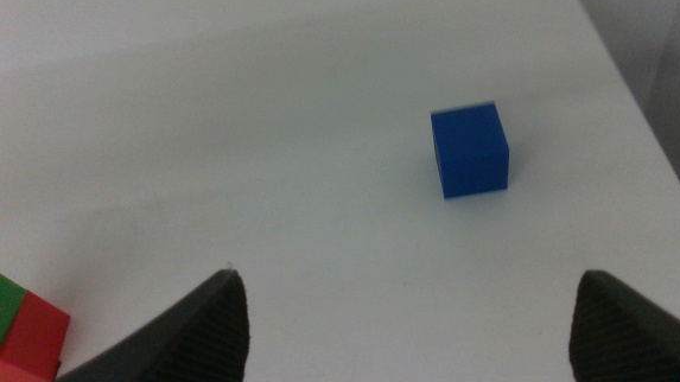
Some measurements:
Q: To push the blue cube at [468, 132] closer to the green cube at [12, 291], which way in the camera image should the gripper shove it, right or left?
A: left
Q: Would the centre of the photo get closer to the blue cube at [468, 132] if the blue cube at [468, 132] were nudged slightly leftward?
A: yes
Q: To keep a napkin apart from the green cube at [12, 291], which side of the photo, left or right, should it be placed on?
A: right
